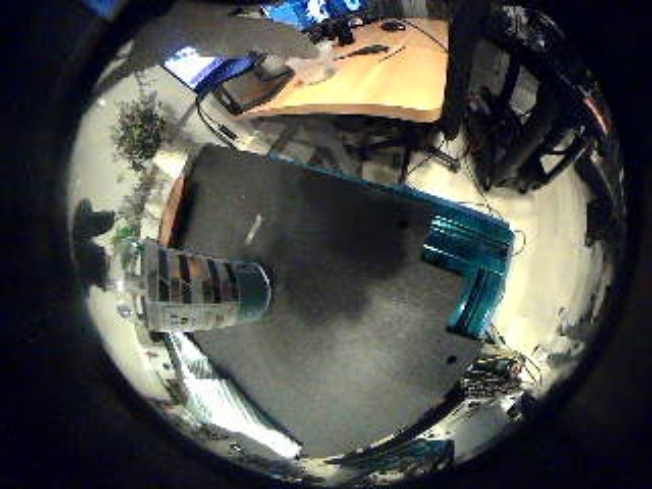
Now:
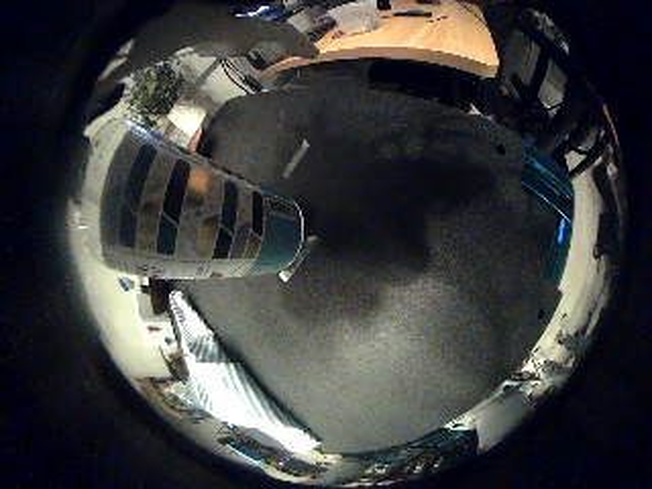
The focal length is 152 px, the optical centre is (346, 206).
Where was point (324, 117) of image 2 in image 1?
[273, 193]
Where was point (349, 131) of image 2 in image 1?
[287, 210]
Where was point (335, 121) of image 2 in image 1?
[279, 199]
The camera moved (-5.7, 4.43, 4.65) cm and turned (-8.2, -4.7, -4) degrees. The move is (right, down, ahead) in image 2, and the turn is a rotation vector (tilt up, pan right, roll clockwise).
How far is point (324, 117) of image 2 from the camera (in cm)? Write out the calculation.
Same point in image 1: (273, 193)
Lens distortion: too large to triangulate
Estimated depth ≈ 14.9 cm
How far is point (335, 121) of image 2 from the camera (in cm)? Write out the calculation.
Same point in image 1: (279, 199)
Lens distortion: too large to triangulate
Estimated depth ≈ 14.1 cm
